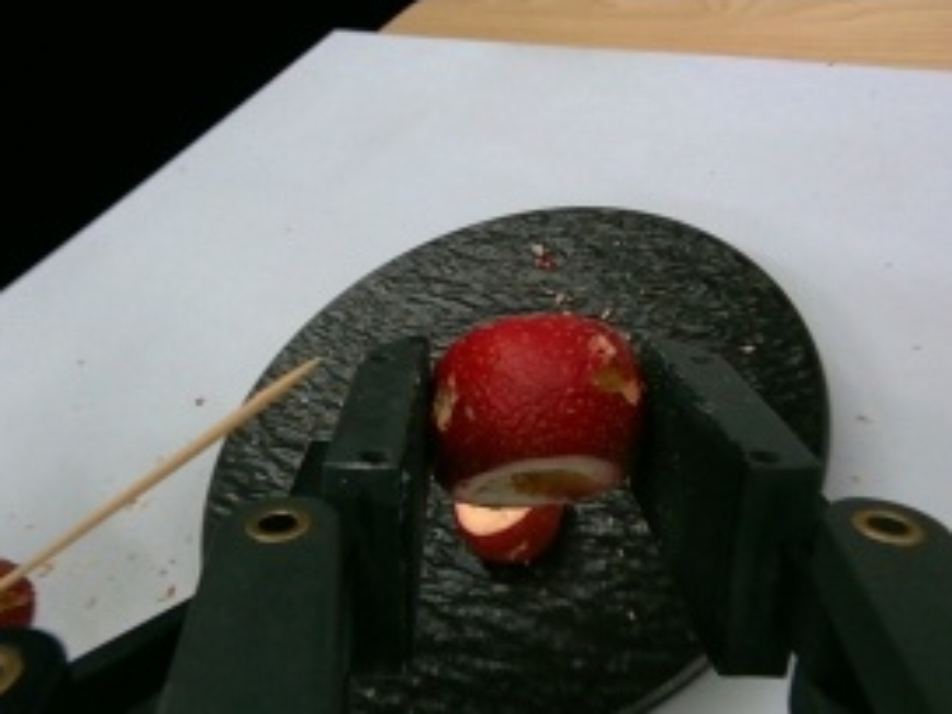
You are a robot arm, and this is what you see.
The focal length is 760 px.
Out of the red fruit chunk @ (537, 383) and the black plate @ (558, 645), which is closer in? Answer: red fruit chunk
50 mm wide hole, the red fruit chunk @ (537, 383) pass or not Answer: yes
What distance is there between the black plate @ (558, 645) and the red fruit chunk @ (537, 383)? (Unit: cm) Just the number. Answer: 13.3
